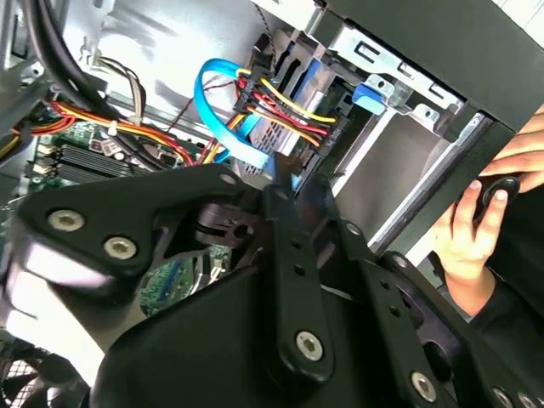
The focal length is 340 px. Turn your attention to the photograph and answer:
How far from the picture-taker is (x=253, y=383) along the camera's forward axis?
6.0 centimetres

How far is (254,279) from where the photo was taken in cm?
8.3

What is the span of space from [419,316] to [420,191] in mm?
116

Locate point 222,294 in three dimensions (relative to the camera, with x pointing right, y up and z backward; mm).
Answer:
(-11, -21, -74)

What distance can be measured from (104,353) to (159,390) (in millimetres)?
16

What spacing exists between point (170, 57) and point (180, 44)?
0.55 inches

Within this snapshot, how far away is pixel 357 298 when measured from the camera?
91 mm

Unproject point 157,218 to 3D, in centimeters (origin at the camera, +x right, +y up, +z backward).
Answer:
(-2.8, -0.4, -8.3)

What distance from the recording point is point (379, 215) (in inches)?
9.64

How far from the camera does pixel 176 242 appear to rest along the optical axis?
0.329 ft

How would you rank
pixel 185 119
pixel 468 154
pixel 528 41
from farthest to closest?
pixel 185 119 > pixel 468 154 > pixel 528 41

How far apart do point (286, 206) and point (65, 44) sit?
0.142 metres

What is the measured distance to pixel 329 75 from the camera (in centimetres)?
17.9

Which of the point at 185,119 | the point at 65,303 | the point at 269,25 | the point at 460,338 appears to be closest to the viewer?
the point at 65,303

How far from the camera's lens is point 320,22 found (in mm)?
136

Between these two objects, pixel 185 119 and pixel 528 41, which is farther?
pixel 185 119

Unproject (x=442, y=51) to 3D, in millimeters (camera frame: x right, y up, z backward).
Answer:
(77, 67, -149)

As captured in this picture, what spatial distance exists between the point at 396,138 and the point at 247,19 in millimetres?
158

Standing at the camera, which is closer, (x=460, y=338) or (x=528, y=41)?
(x=460, y=338)

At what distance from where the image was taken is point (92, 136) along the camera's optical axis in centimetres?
29.3

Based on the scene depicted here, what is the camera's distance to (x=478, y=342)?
0.091 meters

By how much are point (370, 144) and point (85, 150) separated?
0.811 ft

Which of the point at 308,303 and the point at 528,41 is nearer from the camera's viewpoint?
the point at 308,303
